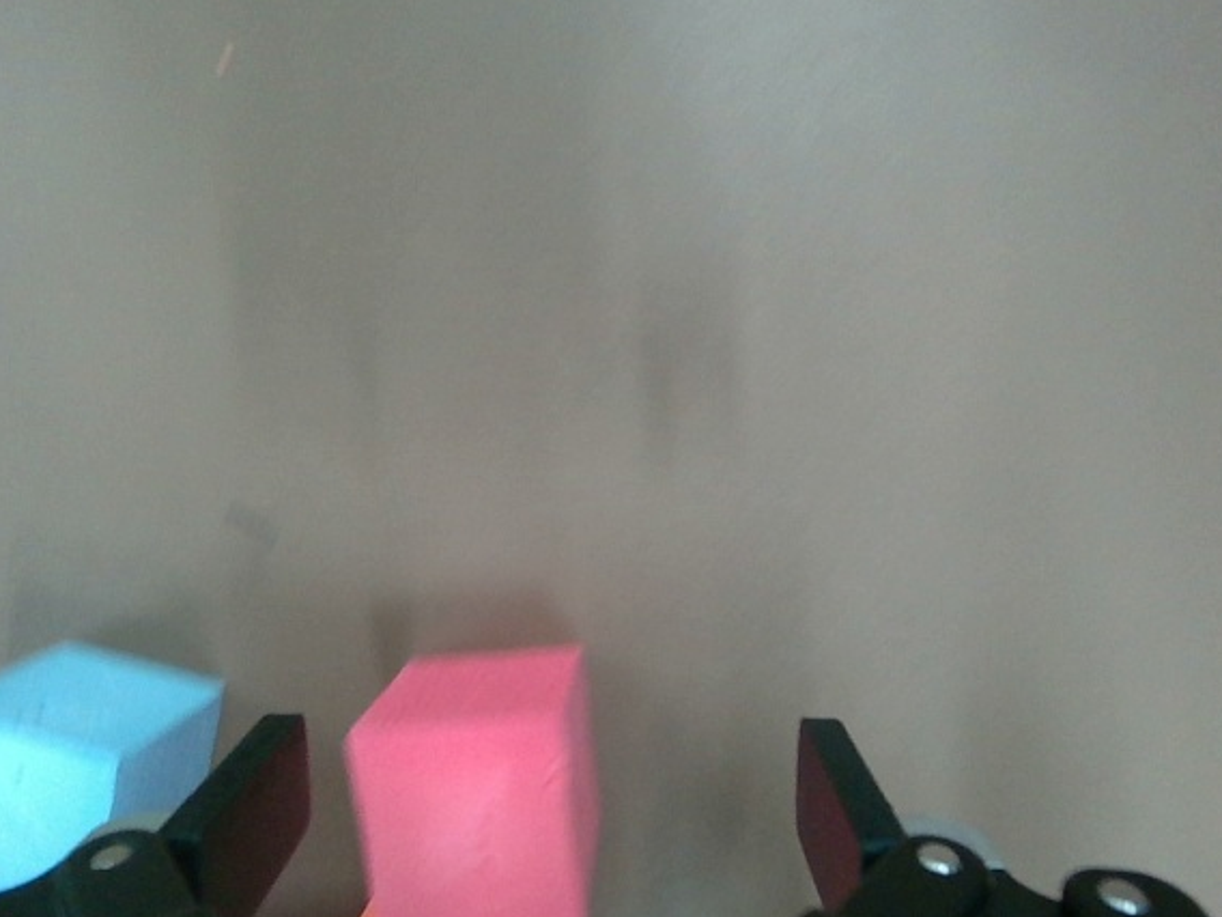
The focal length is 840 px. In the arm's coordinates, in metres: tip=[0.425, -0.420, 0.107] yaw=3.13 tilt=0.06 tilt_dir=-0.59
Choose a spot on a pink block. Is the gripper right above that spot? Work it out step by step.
Pink block: at (472, 754)
Spot straight below the gripper: (591, 614)
Gap right in the image ≈ -0.028 m
Gap up in the image ≈ -0.020 m
Image right, in the arm's axes = (cos(yaw), sin(yaw)) = (cos(3.13), sin(3.13)) = (-1.000, 0.012)
Image up, in the arm's axes = (-sin(yaw), cos(yaw)) = (-0.012, -1.000)
Move = gap right × image right + gap up × image up = -0.028 × (-1.000, 0.012) + (-0.020) × (-0.012, -1.000) = (0.028, 0.020) m
Target = tip + move = (0.425, -0.420) + (0.028, 0.020) = (0.453, -0.400) m
Distance to move = √(0.028² + 0.020²) = 0.034 m
Lined up (within 0.02 m)? 0.034 ≥ 0.02, so no
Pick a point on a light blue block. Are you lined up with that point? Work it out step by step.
Light blue block: at (78, 737)
Spot straight below the gripper: (591, 614)
Gap right in the image ≈ -0.148 m
Gap up in the image ≈ -0.023 m
Image right, in the arm's axes = (cos(yaw), sin(yaw)) = (cos(3.13), sin(3.13)) = (-1.000, 0.012)
Image up, in the arm's axes = (-sin(yaw), cos(yaw)) = (-0.012, -1.000)
Move = gap right × image right + gap up × image up = -0.148 × (-1.000, 0.012) + (-0.023) × (-0.012, -1.000) = (0.148, 0.021) m
Target = tip + move = (0.425, -0.420) + (0.148, 0.021) = (0.573, -0.399) m
Distance to move = √(0.148² + 0.021²) = 0.149 m
Lined up (within 0.02 m)? 0.149 ≥ 0.02, so no
